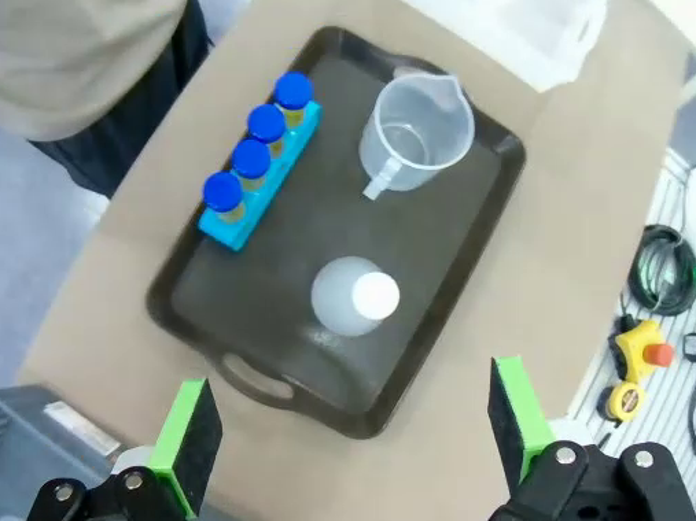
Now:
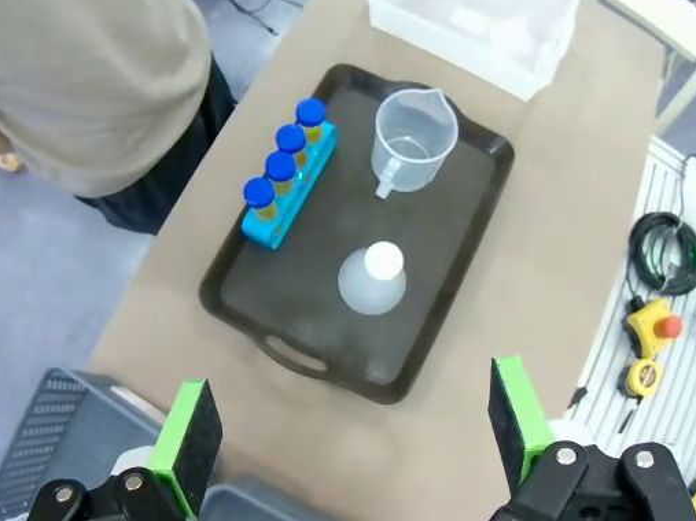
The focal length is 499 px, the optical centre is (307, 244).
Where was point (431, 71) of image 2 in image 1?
[436, 44]
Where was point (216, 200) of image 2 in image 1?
[170, 185]
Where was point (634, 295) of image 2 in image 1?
[625, 312]
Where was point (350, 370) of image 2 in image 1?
[321, 396]
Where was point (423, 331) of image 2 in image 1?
[406, 356]
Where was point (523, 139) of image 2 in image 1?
[534, 135]
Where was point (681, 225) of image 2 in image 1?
[681, 242]
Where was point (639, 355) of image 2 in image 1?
[623, 377]
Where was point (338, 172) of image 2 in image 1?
[319, 159]
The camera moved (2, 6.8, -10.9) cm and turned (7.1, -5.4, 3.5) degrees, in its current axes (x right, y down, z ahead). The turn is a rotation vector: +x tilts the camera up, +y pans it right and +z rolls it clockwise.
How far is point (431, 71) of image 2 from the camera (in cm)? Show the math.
In image 1: (436, 44)
Lens distortion: too large to triangulate
Depth ≈ 69.7 cm
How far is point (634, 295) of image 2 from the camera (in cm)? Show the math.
In image 1: (625, 312)
Lens distortion: too large to triangulate
Depth ≈ 72.5 cm
